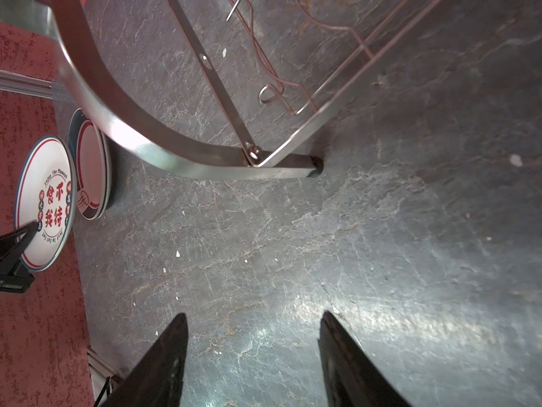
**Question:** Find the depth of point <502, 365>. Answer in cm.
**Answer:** The depth is 14.1 centimetres.

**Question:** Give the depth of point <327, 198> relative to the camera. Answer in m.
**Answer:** Its depth is about 0.185 metres.

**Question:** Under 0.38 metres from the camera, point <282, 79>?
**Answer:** Yes

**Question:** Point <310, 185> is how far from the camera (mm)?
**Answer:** That's 192 millimetres.

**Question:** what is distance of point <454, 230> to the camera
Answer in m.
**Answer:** Approximately 0.145 metres.

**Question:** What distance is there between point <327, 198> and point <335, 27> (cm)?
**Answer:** The distance is about 11.5 centimetres.

